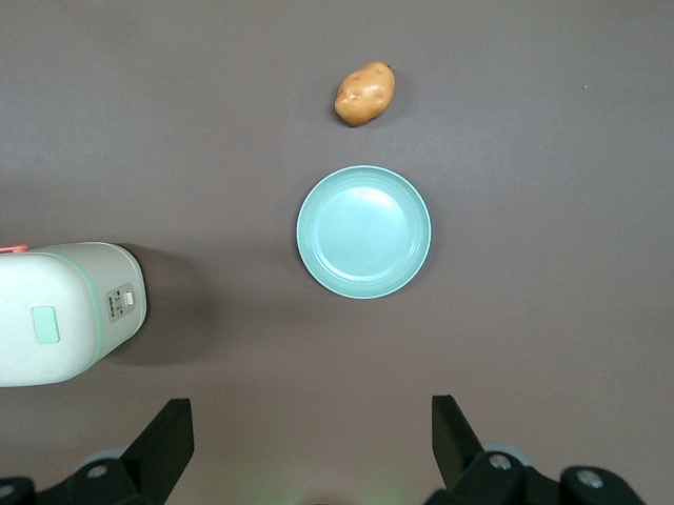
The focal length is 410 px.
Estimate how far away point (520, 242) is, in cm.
62.2
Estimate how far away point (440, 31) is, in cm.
58.1
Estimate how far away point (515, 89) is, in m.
0.590
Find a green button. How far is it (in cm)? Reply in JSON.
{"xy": [43, 315], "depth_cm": 46.5}
